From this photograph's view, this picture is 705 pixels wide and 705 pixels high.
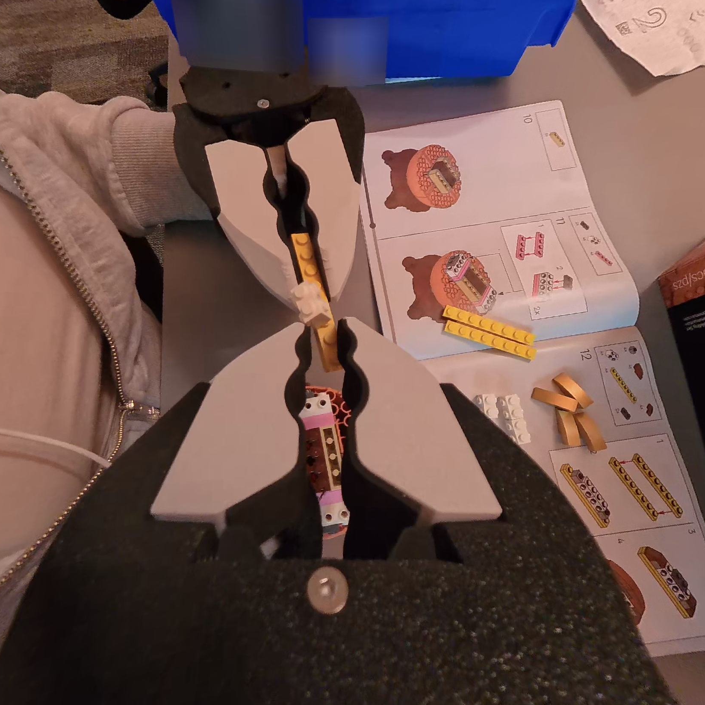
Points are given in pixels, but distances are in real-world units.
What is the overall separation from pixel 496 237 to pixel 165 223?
10.43 inches

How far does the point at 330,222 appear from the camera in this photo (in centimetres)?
14.8

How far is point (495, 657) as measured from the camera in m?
0.04

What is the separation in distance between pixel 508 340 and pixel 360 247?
0.421ft

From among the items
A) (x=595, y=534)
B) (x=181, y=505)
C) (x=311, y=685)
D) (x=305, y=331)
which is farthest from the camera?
(x=595, y=534)

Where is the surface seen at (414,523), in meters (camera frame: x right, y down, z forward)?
(0.011, 0.031, 0.065)

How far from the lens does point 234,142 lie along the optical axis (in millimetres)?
160

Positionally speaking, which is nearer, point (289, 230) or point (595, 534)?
point (289, 230)

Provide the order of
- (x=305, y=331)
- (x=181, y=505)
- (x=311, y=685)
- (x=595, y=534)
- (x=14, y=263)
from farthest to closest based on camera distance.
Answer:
(x=595, y=534) > (x=14, y=263) > (x=305, y=331) > (x=181, y=505) > (x=311, y=685)

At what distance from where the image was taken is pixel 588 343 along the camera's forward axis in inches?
9.98

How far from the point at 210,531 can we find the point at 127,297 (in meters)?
0.21

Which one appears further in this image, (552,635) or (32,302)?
(32,302)

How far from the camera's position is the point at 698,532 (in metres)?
0.23

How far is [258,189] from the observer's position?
152 millimetres

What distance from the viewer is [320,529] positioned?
0.19 meters

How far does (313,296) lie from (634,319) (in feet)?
0.80

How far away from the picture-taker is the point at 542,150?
286mm

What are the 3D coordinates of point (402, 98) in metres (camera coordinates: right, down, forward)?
(0.042, -0.216, 0.296)

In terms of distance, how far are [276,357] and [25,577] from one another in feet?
0.50

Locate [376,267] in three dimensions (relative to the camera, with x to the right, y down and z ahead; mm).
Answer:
(17, -66, 266)

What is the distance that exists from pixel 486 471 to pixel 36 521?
18.8cm

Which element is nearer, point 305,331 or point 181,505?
point 181,505

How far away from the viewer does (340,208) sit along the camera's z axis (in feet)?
0.49
